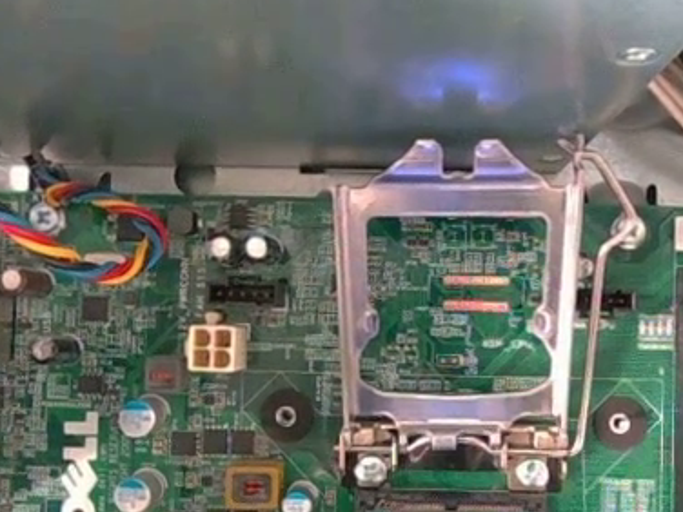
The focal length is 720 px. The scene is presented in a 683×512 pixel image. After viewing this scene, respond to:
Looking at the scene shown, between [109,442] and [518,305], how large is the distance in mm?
98

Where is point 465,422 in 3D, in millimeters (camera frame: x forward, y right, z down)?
(153, 27, 36)

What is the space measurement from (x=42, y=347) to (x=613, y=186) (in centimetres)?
12.3

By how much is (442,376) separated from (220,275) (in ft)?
0.18

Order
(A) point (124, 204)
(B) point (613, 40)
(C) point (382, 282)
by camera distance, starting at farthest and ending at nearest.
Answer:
(C) point (382, 282) > (A) point (124, 204) > (B) point (613, 40)

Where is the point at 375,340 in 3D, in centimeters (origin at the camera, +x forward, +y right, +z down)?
(16.3, 0.8, 1.9)

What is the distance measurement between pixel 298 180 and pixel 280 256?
2.3cm

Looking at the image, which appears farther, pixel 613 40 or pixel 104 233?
pixel 104 233

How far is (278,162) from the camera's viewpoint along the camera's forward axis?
0.17 metres

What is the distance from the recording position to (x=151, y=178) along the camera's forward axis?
7.08 inches

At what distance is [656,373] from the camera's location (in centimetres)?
15.6

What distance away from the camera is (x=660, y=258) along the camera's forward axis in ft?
0.52

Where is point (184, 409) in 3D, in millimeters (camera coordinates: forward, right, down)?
(165, -35, 35)

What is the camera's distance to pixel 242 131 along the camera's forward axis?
0.474ft

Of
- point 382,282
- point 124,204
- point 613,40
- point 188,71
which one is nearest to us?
point 613,40

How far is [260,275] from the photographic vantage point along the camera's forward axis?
0.545 feet

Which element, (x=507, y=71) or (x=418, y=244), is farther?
(x=418, y=244)

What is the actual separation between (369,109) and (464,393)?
0.07m

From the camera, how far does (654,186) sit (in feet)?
0.55

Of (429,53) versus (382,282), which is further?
(382,282)

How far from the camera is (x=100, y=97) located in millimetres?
127

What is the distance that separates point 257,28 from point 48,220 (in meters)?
0.10

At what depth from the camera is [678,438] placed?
0.15 metres
